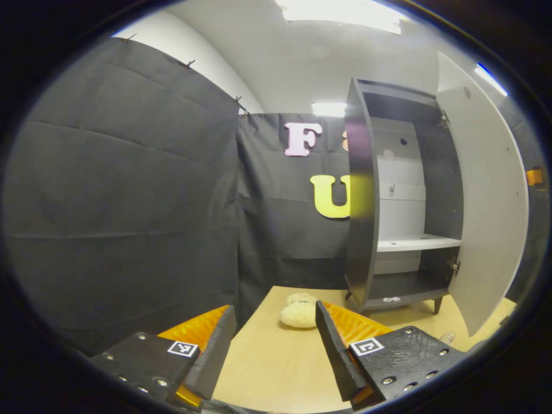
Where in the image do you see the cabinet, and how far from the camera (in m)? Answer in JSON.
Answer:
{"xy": [361, 195], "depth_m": 0.583}

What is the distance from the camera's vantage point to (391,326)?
42.3 cm

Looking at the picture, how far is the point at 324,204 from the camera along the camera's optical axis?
48.25 inches

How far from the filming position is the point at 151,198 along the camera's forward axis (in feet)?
2.089

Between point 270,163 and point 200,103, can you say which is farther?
point 270,163

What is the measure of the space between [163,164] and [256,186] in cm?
68.7

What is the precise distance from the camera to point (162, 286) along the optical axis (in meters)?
0.614

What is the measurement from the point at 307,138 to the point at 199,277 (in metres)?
1.329

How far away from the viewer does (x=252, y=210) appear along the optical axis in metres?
1.247

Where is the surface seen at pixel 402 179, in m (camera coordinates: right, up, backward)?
(0.593, 0.146, -0.709)

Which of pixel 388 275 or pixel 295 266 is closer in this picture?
pixel 388 275

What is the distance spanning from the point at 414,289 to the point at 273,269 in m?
0.901

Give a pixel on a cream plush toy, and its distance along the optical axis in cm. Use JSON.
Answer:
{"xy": [298, 310], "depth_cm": 52.7}

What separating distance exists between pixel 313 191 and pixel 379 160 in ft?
1.862

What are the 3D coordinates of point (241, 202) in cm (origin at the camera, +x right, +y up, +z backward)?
(-23.9, 3.4, -126.9)

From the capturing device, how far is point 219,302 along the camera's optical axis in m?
0.918

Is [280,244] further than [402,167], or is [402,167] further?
[280,244]

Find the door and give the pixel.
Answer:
[488,201]

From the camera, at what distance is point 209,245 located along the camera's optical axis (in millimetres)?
946

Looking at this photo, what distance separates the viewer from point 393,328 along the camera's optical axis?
1.355 feet
